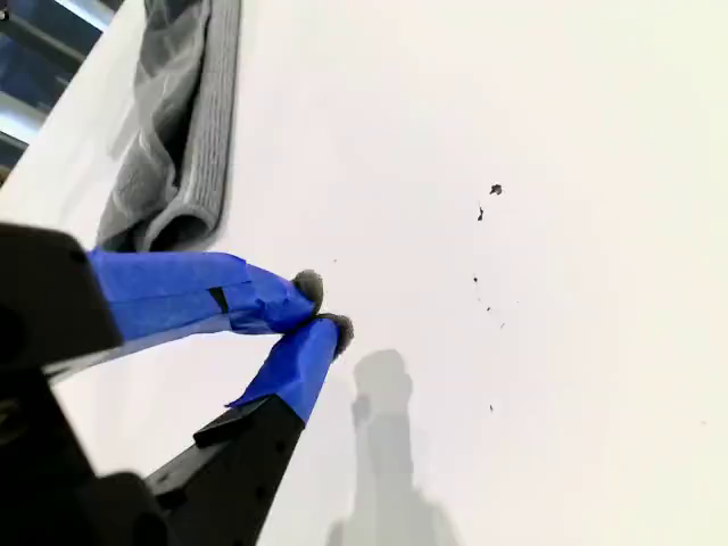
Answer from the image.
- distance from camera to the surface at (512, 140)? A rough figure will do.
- 0.15 meters.
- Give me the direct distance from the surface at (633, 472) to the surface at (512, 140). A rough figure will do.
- 0.09 meters.
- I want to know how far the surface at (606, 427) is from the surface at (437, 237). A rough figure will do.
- 0.07 meters.
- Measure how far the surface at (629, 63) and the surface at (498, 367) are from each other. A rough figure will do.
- 0.09 meters.
